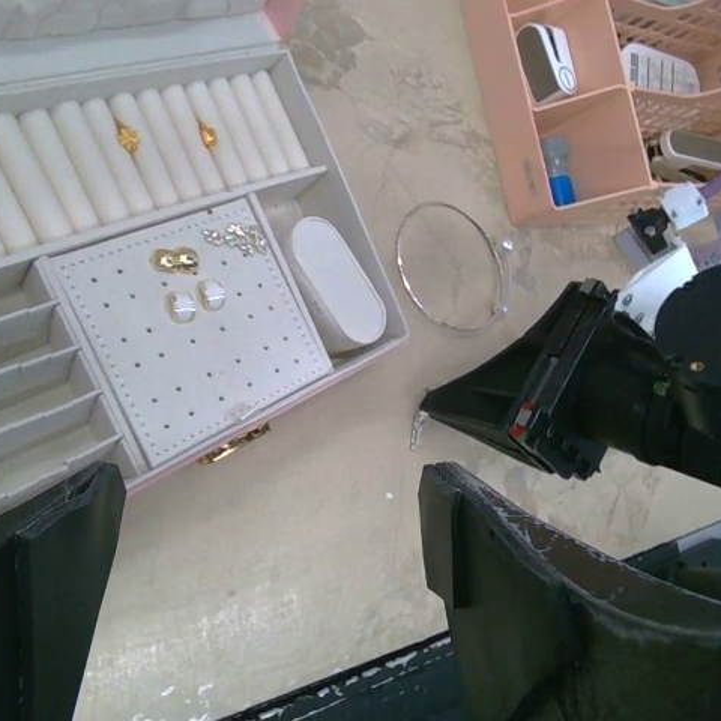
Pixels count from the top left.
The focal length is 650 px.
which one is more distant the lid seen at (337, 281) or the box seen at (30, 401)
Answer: The lid.
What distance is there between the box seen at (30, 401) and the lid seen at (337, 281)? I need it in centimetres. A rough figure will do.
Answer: Around 15 cm.
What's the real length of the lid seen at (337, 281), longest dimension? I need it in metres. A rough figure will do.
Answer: Around 0.07 m.
